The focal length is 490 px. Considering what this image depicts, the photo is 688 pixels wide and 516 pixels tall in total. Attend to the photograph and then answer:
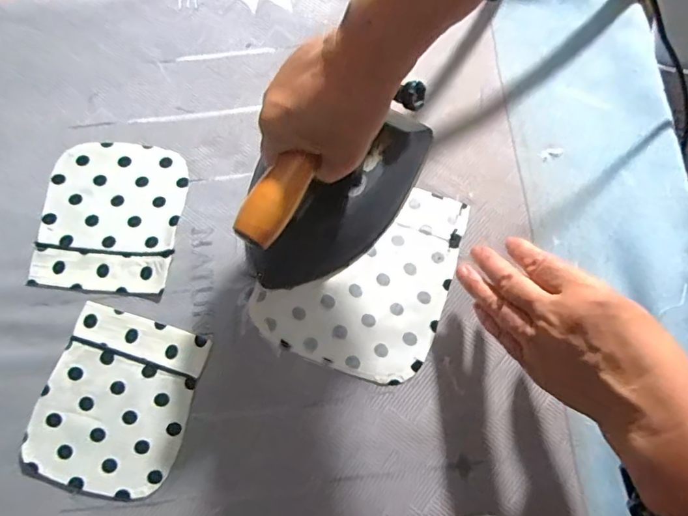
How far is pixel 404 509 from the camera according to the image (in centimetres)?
37.8

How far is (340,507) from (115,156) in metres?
0.36

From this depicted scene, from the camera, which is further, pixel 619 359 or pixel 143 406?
pixel 143 406

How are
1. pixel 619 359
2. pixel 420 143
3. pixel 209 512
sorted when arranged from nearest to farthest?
pixel 619 359 < pixel 209 512 < pixel 420 143

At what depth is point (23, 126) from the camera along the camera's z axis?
453mm

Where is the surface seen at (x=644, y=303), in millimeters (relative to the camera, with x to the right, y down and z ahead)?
(248, 37, 402)

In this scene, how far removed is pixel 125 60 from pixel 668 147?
0.51m

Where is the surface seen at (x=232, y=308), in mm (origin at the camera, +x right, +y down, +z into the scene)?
(-95, 43, 416)

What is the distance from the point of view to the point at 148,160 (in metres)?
0.45

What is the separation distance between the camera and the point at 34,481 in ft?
1.25

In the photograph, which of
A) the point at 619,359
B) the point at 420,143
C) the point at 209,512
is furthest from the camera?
the point at 420,143

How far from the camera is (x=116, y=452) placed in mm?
387

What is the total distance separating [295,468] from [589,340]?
0.773 ft

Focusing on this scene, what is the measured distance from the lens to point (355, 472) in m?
0.38

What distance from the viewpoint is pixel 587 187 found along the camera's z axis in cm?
43.0

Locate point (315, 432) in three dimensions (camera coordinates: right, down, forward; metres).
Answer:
(-0.023, 0.140, 0.390)

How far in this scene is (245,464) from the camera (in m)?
0.38

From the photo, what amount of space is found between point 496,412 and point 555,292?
4.97 inches

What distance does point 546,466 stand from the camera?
38.7 cm

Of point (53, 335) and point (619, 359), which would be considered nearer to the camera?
point (619, 359)

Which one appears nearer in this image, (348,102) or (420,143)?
(348,102)

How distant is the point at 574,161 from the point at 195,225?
0.34m

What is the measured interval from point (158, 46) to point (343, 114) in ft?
0.88
